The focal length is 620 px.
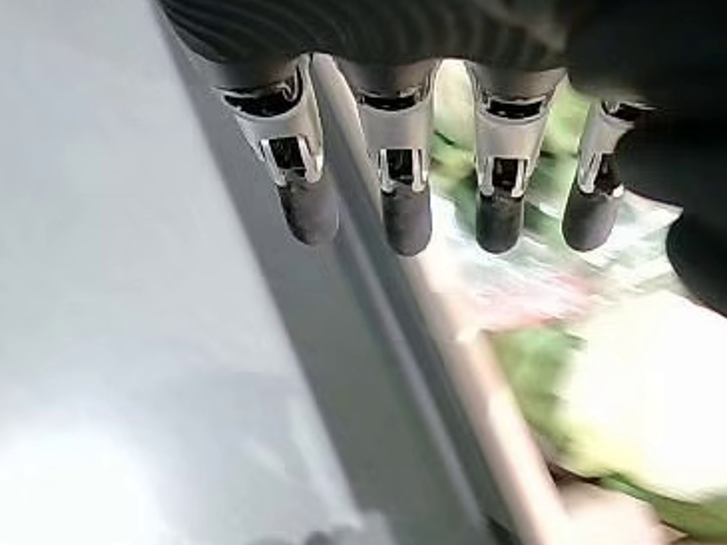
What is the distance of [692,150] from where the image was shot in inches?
2.15

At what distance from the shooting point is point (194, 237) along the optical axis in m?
0.745

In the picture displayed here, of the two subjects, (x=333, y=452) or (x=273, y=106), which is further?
(x=333, y=452)

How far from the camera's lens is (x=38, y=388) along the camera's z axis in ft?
2.117

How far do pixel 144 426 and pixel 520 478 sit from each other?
20.76 inches

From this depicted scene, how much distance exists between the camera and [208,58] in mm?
108

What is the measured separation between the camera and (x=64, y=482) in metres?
0.614

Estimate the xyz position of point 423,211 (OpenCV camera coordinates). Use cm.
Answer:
(1.6, -1.6, 17.3)

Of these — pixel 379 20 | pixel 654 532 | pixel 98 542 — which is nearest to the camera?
pixel 379 20

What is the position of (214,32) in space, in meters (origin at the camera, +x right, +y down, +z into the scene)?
(-0.020, -0.032, 0.097)

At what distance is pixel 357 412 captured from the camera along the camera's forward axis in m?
0.690

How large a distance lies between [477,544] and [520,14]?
0.676m

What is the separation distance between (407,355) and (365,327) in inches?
2.30

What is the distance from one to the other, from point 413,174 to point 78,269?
61.6 centimetres

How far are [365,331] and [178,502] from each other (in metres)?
0.267

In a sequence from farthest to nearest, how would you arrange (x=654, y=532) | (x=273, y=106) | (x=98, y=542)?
(x=98, y=542)
(x=654, y=532)
(x=273, y=106)

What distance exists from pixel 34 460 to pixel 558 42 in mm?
671

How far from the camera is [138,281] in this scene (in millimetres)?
708

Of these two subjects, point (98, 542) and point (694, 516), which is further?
point (98, 542)

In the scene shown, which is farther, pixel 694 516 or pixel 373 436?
pixel 373 436

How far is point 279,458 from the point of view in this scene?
655mm

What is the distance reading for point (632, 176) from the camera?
0.066 metres

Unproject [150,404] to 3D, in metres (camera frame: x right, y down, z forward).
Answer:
(-0.212, 0.136, 0.656)
